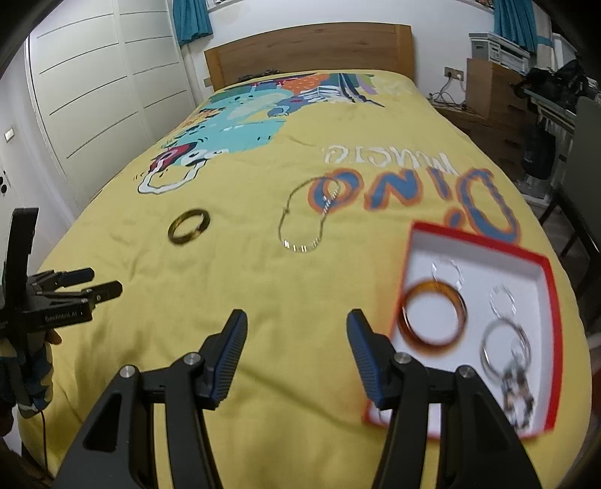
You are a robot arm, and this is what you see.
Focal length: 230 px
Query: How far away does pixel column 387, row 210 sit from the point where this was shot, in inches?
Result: About 11.7 inches.
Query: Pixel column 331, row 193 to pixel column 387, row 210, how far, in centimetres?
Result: My estimate is 8.9 centimetres.
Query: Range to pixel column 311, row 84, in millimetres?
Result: Looks like 1030 millimetres.
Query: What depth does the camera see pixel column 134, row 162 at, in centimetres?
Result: Approximately 81.8 centimetres.
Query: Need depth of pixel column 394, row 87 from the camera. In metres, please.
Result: Roughly 0.899 metres from the viewpoint.
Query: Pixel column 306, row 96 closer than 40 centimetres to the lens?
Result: No
